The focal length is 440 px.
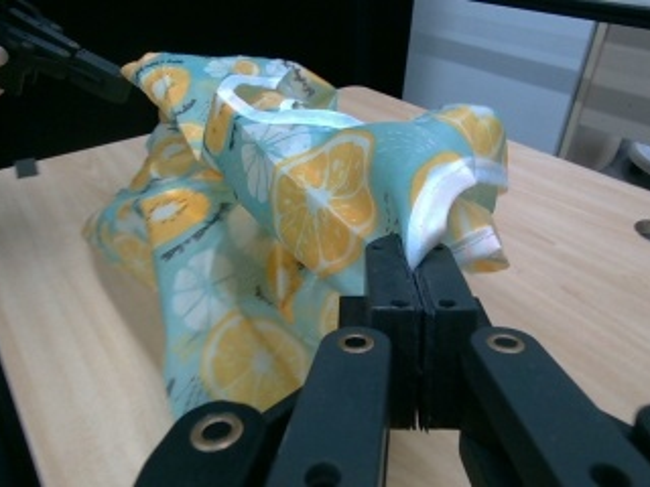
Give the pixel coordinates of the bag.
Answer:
(443,218)

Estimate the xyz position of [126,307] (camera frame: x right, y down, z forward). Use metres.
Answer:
(-0.147, 0.048, 0.344)

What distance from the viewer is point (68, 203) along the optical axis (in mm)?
468

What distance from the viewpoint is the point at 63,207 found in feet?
1.511

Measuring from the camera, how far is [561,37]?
128.1 centimetres

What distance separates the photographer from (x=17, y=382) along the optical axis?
292mm

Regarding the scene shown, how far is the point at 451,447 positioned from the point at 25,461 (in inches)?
11.46

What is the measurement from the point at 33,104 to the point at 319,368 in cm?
130.2

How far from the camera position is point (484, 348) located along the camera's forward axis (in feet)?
0.219

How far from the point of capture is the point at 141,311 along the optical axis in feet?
1.119

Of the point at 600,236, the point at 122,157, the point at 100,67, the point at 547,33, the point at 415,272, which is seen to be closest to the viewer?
the point at 415,272

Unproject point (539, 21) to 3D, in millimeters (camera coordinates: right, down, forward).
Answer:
(664, -690, 1304)

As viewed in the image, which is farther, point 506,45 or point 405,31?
point 405,31

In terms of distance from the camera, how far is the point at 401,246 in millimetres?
110

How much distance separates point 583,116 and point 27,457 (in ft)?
5.148

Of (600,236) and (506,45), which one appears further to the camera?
(506,45)

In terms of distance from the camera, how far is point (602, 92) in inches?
50.46

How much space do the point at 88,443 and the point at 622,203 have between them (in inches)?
20.66
